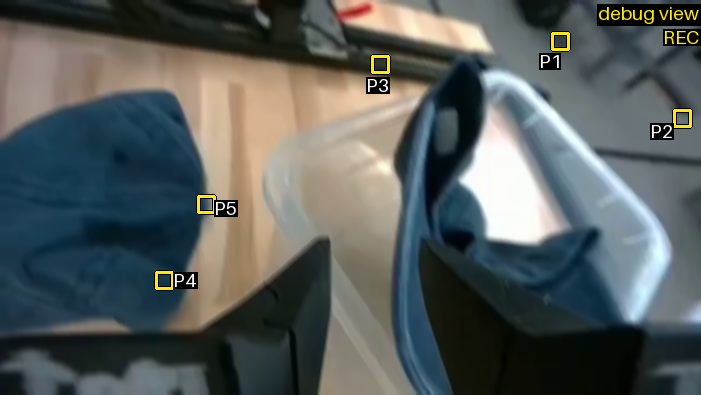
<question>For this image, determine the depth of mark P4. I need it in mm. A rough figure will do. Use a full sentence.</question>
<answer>In this image, the depth of mark P4 is roughly 239 millimetres.</answer>
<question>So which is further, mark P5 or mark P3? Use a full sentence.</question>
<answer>Between mark P5 and mark P3, the more distant from the lens is mark P3.</answer>
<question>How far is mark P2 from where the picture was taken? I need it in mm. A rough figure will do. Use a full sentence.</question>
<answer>The distance from the camera to mark P2 comes out to 2931 millimetres.</answer>
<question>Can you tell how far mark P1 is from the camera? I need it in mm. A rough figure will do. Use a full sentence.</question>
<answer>The z-distance from the camera to mark P1 is 2944 millimetres.</answer>
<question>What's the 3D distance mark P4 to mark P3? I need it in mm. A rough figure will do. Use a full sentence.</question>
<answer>Between mark P4 and mark P3, the distance is 364 millimetres.</answer>
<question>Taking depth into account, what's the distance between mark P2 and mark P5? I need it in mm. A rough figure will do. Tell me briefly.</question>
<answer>Mark P2 and mark P5 are 3970 millimetres apart.</answer>
